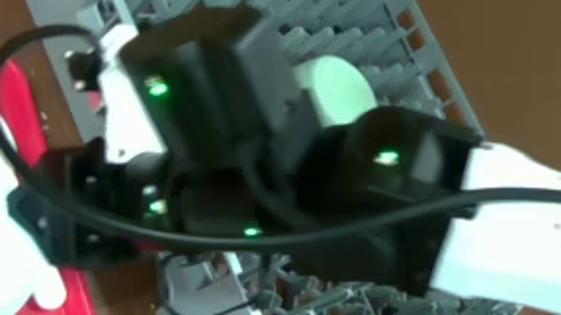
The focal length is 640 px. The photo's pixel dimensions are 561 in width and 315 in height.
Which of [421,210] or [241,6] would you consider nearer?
[421,210]

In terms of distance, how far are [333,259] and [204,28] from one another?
117mm

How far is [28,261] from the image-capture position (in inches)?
17.93

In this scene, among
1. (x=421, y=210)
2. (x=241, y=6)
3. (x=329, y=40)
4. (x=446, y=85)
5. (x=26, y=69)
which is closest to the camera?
(x=421, y=210)

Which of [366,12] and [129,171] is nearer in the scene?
[129,171]

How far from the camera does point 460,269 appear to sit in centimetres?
27.6

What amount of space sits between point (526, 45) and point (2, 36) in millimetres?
712

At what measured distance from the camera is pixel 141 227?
13.17 inches

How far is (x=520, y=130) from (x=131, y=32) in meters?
0.735

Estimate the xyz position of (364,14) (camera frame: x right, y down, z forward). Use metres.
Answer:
(0.114, -0.190, 0.838)

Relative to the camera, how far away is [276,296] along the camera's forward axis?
587 millimetres

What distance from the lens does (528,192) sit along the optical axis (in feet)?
0.855

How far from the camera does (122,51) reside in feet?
0.972

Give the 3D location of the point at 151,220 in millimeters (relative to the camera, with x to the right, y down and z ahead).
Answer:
(-66, 33, 345)

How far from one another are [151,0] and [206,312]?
0.972 feet

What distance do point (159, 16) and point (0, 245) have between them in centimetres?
26.9

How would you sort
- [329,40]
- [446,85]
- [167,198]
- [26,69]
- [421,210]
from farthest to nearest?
[446,85]
[329,40]
[26,69]
[167,198]
[421,210]

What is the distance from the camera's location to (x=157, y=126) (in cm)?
29.7

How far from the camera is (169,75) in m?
0.280

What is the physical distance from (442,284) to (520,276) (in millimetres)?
36

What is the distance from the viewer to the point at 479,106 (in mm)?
997

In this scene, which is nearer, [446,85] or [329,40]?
[329,40]

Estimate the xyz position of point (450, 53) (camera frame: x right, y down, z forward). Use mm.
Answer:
(281, -171, 1018)
